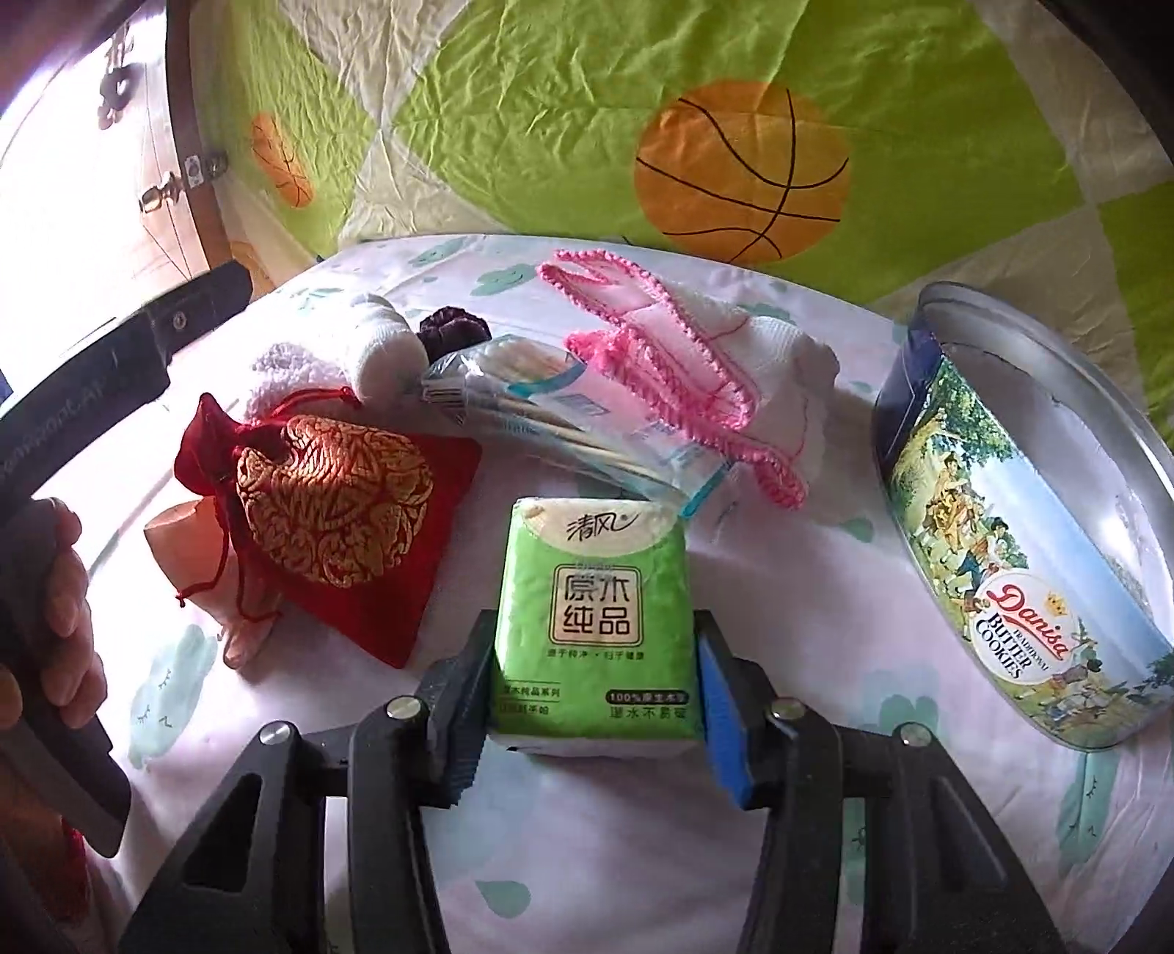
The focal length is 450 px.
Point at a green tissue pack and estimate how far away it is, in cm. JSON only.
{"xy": [596, 654], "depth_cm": 10.0}
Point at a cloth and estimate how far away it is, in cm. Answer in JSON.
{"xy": [748, 385], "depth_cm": 13.8}
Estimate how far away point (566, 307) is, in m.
0.268
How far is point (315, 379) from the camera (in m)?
0.152
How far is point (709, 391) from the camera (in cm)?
14.8
